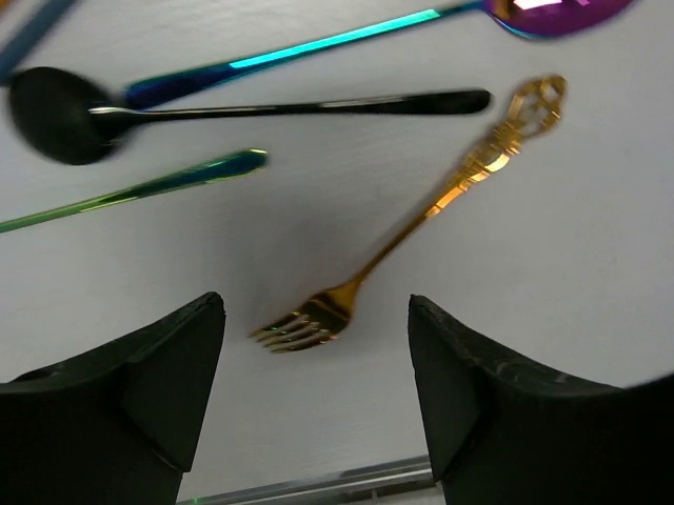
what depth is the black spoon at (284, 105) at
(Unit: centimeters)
Depth: 18.0 cm.
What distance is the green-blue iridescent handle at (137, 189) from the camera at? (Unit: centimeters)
It's about 19.2 cm away.
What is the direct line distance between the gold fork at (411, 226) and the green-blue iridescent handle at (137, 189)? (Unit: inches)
The distance is about 5.3 in.
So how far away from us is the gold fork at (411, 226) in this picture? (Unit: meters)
Its depth is about 0.211 m.
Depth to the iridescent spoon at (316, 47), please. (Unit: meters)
It's roughly 0.170 m from the lens.
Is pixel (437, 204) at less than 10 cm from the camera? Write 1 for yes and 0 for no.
0
